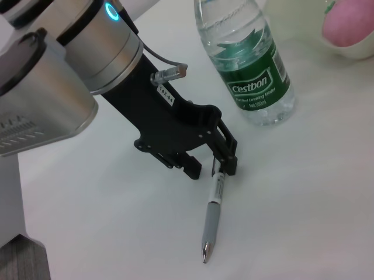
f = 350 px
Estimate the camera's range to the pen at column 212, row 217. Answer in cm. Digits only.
32.2
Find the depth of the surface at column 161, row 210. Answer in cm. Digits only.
37.1
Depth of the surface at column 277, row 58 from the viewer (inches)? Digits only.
13.0
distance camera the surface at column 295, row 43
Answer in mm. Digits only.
446
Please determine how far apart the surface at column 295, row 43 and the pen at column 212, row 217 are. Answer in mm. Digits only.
255
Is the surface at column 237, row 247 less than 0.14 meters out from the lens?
No.
